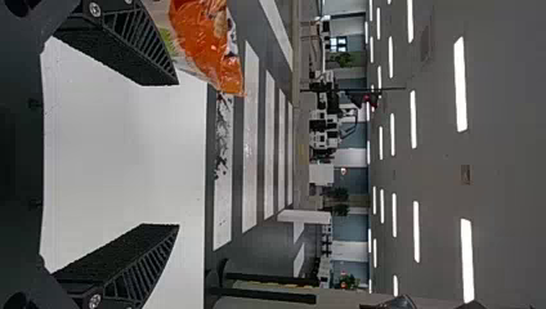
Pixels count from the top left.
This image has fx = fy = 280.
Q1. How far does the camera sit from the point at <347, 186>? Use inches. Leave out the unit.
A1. 518.6

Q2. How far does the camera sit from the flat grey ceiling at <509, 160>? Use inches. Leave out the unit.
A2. 106.6

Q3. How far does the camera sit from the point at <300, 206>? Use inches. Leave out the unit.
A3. 280.1

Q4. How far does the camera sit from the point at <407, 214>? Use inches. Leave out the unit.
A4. 261.2

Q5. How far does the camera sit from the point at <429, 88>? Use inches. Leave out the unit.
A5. 200.4

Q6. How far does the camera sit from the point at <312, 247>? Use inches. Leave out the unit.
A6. 426.8

